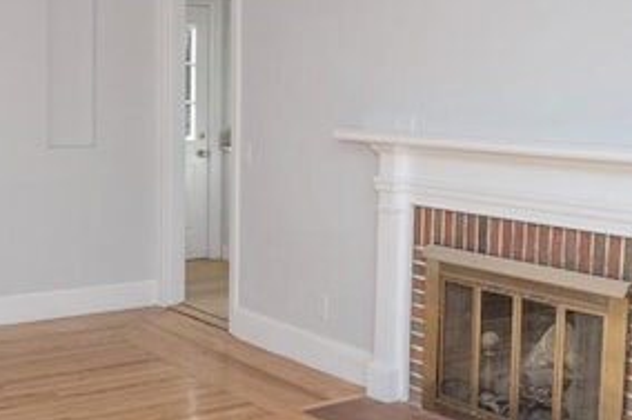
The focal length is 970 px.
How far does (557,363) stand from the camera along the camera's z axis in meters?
3.75

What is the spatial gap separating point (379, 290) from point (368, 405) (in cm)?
51

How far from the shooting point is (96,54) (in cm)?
589

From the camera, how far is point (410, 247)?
4.36 metres

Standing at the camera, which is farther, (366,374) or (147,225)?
(147,225)

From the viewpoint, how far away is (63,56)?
5.84 meters

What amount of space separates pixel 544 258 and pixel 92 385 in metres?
2.17

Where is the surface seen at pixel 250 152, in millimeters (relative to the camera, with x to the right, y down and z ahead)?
(-366, -320, 5361)

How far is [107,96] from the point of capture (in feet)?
19.6

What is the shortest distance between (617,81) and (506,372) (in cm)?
125

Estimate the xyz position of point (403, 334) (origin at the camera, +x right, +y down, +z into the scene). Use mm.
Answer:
(387, 556, 4422)

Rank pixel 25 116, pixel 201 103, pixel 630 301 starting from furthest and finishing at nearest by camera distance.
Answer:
pixel 201 103
pixel 25 116
pixel 630 301

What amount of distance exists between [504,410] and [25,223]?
312cm

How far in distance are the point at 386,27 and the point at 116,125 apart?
2241 mm

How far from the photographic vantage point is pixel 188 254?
8.01m

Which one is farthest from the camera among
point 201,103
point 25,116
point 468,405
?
point 201,103

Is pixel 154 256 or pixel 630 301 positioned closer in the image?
pixel 630 301

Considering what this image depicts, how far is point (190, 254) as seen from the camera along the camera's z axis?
8037 mm

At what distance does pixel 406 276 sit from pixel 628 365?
113 cm

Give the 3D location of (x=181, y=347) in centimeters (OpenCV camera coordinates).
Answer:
(-74, 75, 528)

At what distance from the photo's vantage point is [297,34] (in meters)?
4.96

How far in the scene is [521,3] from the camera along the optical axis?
12.6ft

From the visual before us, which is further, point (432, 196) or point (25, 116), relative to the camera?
point (25, 116)
